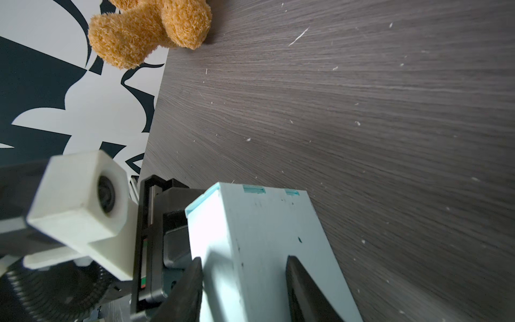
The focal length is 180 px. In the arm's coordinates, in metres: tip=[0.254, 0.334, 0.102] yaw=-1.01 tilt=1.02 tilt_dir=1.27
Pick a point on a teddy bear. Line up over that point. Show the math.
Teddy bear: pixel (170, 24)
Spot straight below the gripper: (243, 265)
Error right in the picture ≈ -0.159 m
Error up in the picture ≈ 0.282 m
Picture right, in the arm's axes = (cos(yaw), sin(yaw)) = (cos(-1.01), sin(-1.01)) = (0.532, -0.847)
Picture up, in the arm's axes = (-sin(yaw), cos(yaw)) = (0.847, 0.532)
Move = error right × picture right + error up × picture up = -0.159 × (0.532, -0.847) + 0.282 × (0.847, 0.532) = (0.154, 0.285) m
Goal = tip + move = (0.254, 0.334) + (0.154, 0.285) = (0.408, 0.619) m
Length of the move = √(0.154² + 0.285²) = 0.324 m
Already lined up (within 0.02 m)? 0.324 ≥ 0.02, so no
